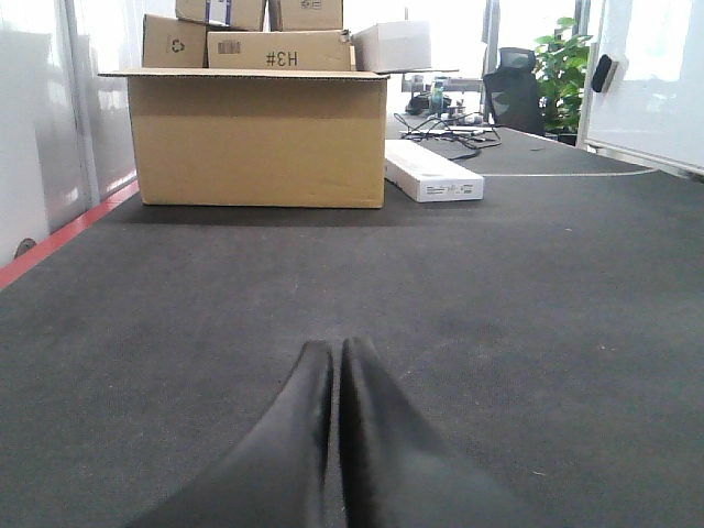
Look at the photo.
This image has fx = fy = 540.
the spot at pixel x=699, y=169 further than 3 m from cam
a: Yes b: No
b: No
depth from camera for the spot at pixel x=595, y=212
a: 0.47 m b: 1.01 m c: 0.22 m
b: 1.01 m
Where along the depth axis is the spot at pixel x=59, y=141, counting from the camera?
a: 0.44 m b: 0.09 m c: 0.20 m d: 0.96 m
d: 0.96 m
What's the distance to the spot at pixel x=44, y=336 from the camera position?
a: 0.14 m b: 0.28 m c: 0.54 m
c: 0.54 m
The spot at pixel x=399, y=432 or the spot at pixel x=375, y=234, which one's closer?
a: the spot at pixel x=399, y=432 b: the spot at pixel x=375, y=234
a: the spot at pixel x=399, y=432
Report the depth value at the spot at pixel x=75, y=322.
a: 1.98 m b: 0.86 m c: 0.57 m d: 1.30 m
c: 0.57 m
